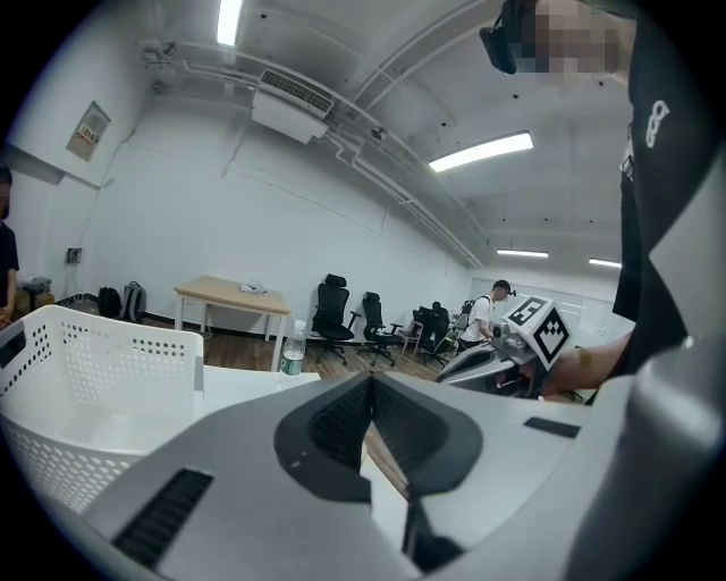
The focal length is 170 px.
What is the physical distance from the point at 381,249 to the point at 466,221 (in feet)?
8.23

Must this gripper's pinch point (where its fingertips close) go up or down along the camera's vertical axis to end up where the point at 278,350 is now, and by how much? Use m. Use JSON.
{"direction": "down", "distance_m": 0.534}

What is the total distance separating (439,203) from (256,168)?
3628mm

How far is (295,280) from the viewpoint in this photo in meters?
2.41

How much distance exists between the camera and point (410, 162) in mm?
2498

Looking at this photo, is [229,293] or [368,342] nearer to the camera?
[229,293]

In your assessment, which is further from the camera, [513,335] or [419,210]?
[419,210]

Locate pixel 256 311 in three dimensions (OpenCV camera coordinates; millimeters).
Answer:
(-943, 189, 1317)

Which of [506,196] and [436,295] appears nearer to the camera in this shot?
[506,196]

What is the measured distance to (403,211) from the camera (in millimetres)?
3346

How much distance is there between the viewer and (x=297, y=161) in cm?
208.0

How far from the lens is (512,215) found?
10.285 feet

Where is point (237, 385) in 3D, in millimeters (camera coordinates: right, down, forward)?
(-391, 291, 406)

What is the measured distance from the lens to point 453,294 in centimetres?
498.7

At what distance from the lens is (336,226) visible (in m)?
2.62

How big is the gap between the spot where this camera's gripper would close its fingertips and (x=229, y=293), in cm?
180.4

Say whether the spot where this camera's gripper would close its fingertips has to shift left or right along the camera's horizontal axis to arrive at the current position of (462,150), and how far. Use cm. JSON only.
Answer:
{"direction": "right", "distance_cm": 102.3}

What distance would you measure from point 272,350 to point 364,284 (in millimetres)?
1847

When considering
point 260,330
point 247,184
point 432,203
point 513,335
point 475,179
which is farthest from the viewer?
point 432,203

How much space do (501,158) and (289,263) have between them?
12.218 ft

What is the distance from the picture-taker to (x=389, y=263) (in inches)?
131.87

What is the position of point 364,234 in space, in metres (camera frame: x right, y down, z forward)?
(-0.037, -0.974, 2.934)

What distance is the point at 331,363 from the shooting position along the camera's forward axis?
225.1cm

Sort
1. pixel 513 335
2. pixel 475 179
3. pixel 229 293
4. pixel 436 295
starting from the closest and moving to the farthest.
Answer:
1. pixel 513 335
2. pixel 229 293
3. pixel 475 179
4. pixel 436 295

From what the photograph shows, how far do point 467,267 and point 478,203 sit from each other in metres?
2.51

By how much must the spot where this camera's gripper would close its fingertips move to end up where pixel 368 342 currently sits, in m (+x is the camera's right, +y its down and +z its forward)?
(0.017, 0.997, 3.210)

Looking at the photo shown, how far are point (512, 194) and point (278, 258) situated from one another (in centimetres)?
441.5
